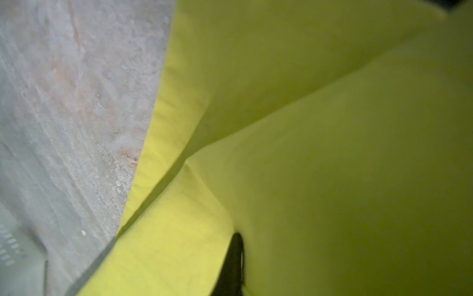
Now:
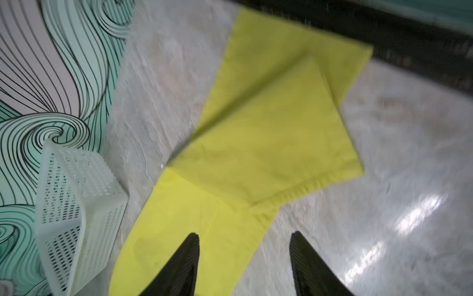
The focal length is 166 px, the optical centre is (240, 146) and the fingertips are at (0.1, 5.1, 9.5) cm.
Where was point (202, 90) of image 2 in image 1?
[131, 123]
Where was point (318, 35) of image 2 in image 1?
out of view
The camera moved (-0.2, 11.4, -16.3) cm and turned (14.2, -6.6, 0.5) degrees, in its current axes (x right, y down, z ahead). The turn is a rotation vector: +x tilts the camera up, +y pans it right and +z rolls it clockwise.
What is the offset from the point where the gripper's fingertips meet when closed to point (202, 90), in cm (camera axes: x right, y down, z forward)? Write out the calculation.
In image 1: (131, 123)
Lens distortion: small
Without the rotation = (131, 123) rotated by (-14.2, 6.6, -0.5) degrees = (157, 165)
Disparity in y = 165 - 90 = 75 px
Pixels from centre = 165 - 146 = 19 px
Depth = (focal length * move down - pixels from centre * move ahead) / disparity = (166 * 11.4 - 19 * (-16.3)) / 75 = (1892.4 - (-309.7)) / 75 = 2202.1 / 75 = 29.4 cm
Right of the camera: about -6.6 cm
Down from the camera: about -9.3 cm
Offset = (right, down, depth) - fingertips = (-6.6, -9.3, 29.4) - (0.1, 5.1, 9.5) = (-6.7, -14.4, 19.9) cm
Is that point where the fingertips would close? no
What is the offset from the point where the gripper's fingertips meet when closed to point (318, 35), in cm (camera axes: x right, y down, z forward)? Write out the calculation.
In image 1: out of view, so can't triangulate
Depth: about 21.4 cm
Right of the camera: about 10.1 cm
Down from the camera: about -13.3 cm
Offset = (right, down, depth) - fingertips = (10.1, -13.3, 21.4) - (0.1, 5.1, 9.5) = (10.0, -18.4, 11.9) cm
Is that point where the fingertips would close? no
